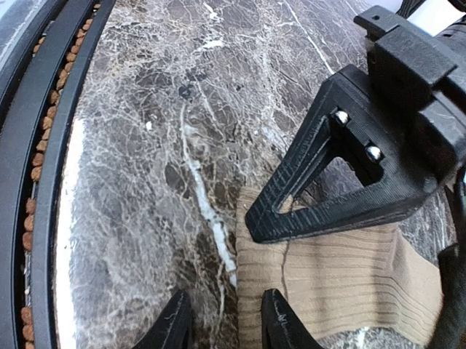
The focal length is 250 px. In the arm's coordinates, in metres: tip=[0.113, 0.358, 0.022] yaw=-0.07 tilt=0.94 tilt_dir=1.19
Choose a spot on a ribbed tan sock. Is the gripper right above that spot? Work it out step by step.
Ribbed tan sock: pixel (352, 280)
Where the gripper would land: (216, 299)
Error right in the picture ≈ 0.086 m
Error up in the picture ≈ 0.004 m
Picture right, in the arm's axes = (cos(yaw), sin(yaw)) = (cos(-0.07), sin(-0.07)) = (0.998, -0.070)
Picture up, in the arm's axes = (-sin(yaw), cos(yaw)) = (0.070, 0.998)
Move = error right × picture right + error up × picture up = 0.086 × (0.998, -0.070) + 0.004 × (0.070, 0.998) = (0.086, -0.002) m
New position = tip + move = (0.113, 0.358) + (0.086, -0.002) = (0.199, 0.356) m
Length of the move = √(0.086² + (-0.002)²) = 0.086 m
Lined up (within 0.02 m)? 0.086 ≥ 0.02, so no
